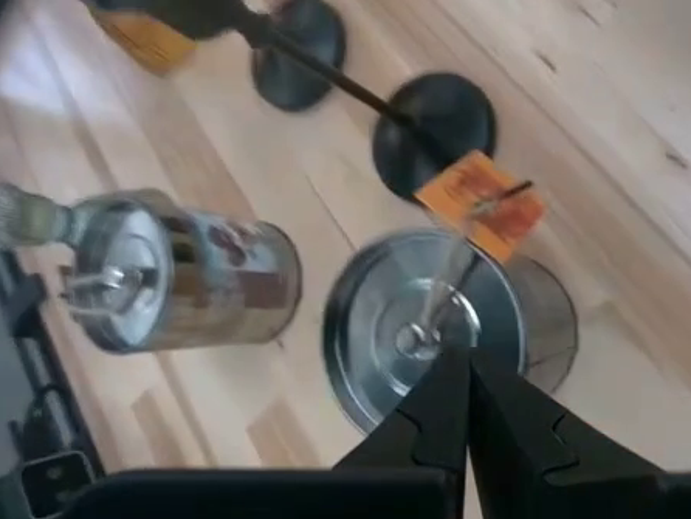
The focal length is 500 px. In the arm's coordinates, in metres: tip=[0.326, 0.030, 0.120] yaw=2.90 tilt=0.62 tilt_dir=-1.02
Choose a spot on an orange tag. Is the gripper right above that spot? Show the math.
Orange tag: at (471, 180)
Where the gripper would land: (573, 341)
Offset right in the image ≈ -0.020 m
Offset up in the image ≈ 0.057 m
Image right, in the arm's axes = (cos(yaw), sin(yaw)) = (cos(2.90), sin(2.90)) = (-0.971, 0.239)
Image up, in the arm's axes = (-sin(yaw), cos(yaw)) = (-0.239, -0.971)
Move = offset right × image right + offset up × image up = -0.020 × (-0.971, 0.239) + 0.057 × (-0.239, -0.971) = (0.006, -0.060) m
New position = tip + move = (0.326, 0.030) + (0.006, -0.060) = (0.332, -0.030) m
Distance to move = √(0.006² + (-0.060)²) = 0.060 m
Lined up (within 0.02 m)? 0.060 ≥ 0.02, so no
